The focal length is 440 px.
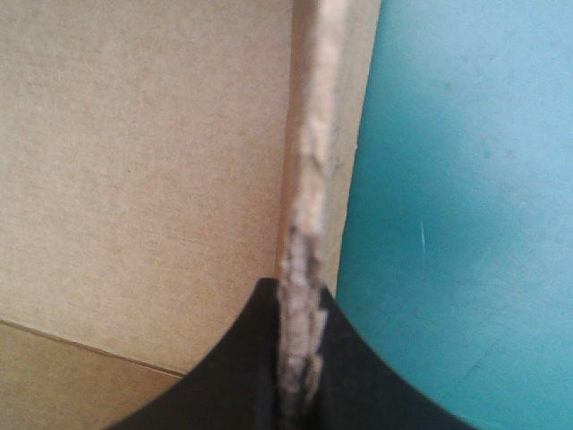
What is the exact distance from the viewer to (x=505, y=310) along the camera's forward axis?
173mm

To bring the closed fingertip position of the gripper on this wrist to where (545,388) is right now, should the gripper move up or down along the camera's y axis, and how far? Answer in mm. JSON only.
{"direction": "down", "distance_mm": 43}

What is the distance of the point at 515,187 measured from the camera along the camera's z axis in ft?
0.542

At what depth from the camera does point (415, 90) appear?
0.168m

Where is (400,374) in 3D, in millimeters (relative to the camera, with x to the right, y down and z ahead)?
(48, 75, 186)

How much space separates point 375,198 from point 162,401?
0.126 meters

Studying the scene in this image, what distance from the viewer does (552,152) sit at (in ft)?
0.526

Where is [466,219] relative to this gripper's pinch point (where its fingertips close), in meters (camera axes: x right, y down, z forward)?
(0.068, -0.022, 0.048)

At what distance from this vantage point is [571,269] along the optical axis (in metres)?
0.164

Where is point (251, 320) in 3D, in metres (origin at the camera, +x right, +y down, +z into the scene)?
(-0.007, 0.027, 0.094)

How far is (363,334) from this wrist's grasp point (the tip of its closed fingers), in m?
0.077

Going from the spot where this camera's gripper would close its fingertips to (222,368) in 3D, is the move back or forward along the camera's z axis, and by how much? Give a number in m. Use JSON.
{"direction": "back", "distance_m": 0.046}

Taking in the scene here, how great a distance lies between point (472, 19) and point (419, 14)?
1.8 centimetres

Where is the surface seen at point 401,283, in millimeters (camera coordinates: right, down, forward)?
(47, 36, 179)

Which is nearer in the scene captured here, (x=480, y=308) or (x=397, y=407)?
(x=397, y=407)

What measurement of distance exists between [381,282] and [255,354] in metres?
0.110

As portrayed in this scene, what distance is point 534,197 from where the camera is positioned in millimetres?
164

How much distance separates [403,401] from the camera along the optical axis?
67mm

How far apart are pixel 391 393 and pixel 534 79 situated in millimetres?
134

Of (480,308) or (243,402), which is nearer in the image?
(243,402)

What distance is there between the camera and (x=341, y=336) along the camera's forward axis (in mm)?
88

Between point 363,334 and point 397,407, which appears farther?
point 363,334

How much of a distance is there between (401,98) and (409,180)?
0.104 ft

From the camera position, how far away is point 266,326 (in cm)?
9.1

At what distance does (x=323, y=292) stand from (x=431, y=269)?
8.3 cm
